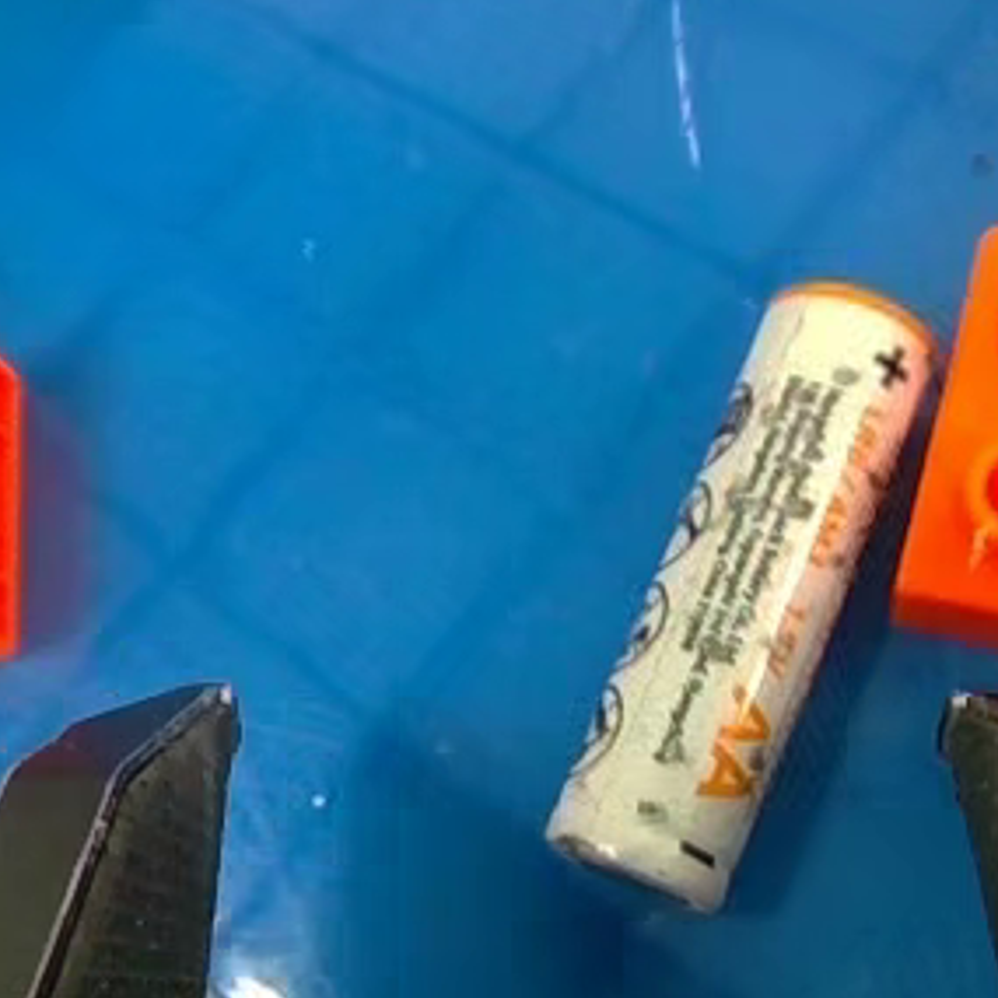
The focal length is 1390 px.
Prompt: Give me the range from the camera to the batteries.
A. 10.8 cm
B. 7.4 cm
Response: A.

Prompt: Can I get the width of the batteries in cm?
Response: 1.4 cm

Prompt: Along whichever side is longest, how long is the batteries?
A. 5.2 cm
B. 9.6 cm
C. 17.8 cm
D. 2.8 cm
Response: A.

